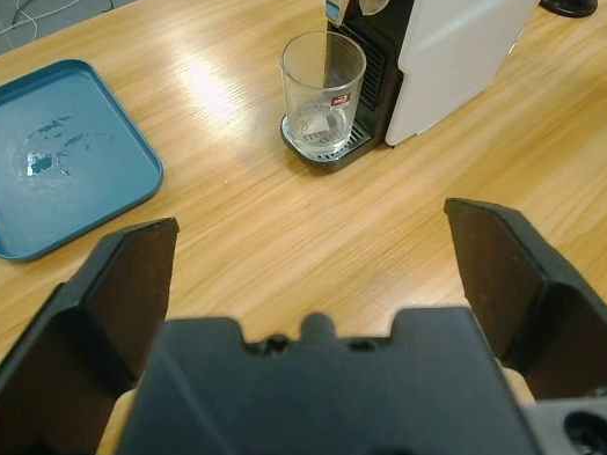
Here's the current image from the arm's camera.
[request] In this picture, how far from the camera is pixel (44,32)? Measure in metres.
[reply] 1.627 m
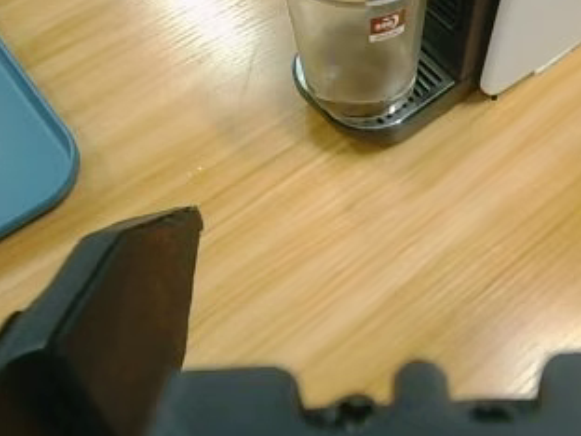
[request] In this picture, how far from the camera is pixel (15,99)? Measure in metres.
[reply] 0.377 m
